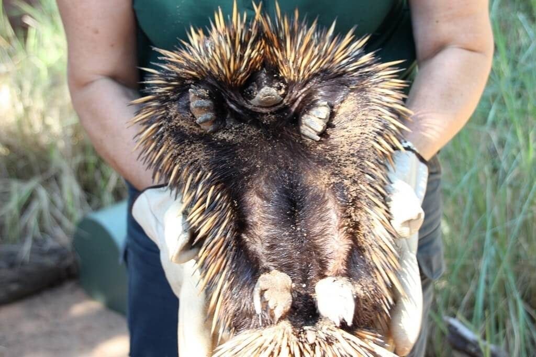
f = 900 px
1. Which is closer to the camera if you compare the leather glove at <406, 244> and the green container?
The leather glove
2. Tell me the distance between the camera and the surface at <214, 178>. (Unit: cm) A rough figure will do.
95 centimetres
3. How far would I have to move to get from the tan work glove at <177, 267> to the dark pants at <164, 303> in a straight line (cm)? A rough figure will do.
15 centimetres
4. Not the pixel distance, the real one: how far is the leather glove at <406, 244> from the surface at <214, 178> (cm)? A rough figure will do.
23 centimetres
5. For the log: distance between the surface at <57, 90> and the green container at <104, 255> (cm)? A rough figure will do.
56 centimetres
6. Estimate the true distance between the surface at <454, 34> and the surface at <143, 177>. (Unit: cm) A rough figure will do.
41 centimetres
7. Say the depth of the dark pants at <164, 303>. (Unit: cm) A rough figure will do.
115 centimetres
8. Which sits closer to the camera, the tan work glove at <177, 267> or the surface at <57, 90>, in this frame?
The tan work glove at <177, 267>
